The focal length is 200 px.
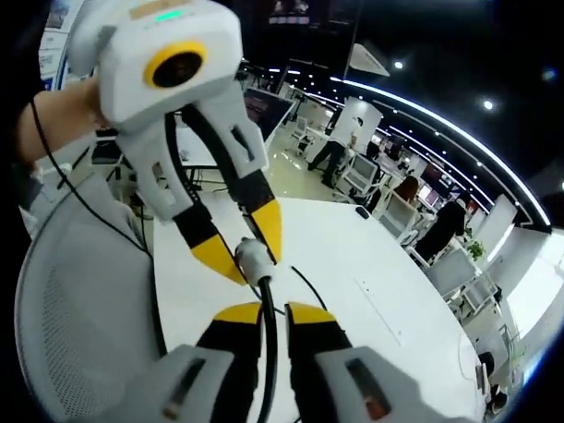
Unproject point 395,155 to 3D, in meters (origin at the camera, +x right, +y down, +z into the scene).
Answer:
(2.146, -1.066, 3.130)

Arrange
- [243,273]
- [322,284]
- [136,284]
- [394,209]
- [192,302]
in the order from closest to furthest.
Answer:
[243,273] < [136,284] < [192,302] < [322,284] < [394,209]

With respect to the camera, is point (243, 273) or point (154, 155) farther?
point (243, 273)

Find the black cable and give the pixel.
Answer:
[270,363]

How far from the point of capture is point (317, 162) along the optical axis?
151.83 inches

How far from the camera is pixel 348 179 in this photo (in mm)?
2941

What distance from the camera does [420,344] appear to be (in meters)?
0.415

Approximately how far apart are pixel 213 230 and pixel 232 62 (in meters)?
0.092

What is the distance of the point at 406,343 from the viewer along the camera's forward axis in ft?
1.358

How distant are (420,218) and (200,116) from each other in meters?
3.295

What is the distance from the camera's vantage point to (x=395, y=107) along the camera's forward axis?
419.1cm

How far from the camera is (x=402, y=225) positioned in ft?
6.397

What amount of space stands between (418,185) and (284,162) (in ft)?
8.609

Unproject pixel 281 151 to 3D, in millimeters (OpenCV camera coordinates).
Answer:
(-18, -1416, 4413)

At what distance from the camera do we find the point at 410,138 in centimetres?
469.4

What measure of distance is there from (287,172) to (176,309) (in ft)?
10.706

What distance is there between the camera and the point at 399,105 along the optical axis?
3.983 metres

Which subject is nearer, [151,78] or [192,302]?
[151,78]
